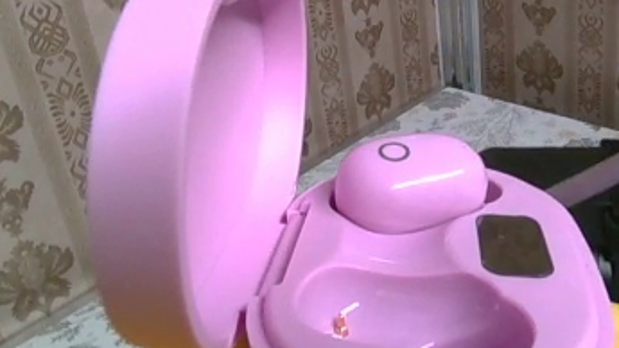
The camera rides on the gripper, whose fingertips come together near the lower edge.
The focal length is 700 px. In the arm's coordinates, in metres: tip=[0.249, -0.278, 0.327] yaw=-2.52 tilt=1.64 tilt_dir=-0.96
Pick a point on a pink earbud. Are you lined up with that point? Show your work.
Pink earbud: at (399, 185)
Spot straight below the gripper: (428, 344)
Error right in the image ~ -0.001 m
Error up in the image ~ 0.003 m
Image right, in the arm's axes = (cos(yaw), sin(yaw)) = (cos(-2.52), sin(-2.52)) = (-0.813, -0.582)
Image up, in the arm's axes = (-sin(yaw), cos(yaw)) = (0.582, -0.813)
Move = error right * image right + error up * image up = -0.001 * (-0.813, -0.582) + 0.003 * (0.582, -0.813) = (0.003, -0.002) m
Target = tip + move = (0.249, -0.278) + (0.003, -0.002) = (0.252, -0.280) m
Distance to move = sqrt(0.003**2 + (-0.002)**2) = 0.004 m
Lined up (within 0.02 m)? 0.004 < 0.02, so yes
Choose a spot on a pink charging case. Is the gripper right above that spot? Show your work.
Pink charging case: at (418, 307)
Spot straight below the gripper: (428, 344)
Error right in the image ~ 0.000 m
Error up in the image ~ -0.011 m (measured parallel to the ground, though from here the point appears above the landing spot)
Image right, in the arm's axes = (cos(yaw), sin(yaw)) = (cos(-2.52), sin(-2.52)) = (-0.813, -0.582)
Image up, in the arm's axes = (-sin(yaw), cos(yaw)) = (0.582, -0.813)
Move = error right * image right + error up * image up = 0.000 * (-0.813, -0.582) + (-0.011) * (0.582, -0.813) = (-0.006, 0.009) m
Target = tip + move = (0.249, -0.278) + (-0.006, 0.009) = (0.243, -0.269) m
Distance to move = sqrt((-0.006)**2 + 0.009**2) = 0.011 m
Lined up (within 0.02 m)? 0.011 < 0.02, so yes
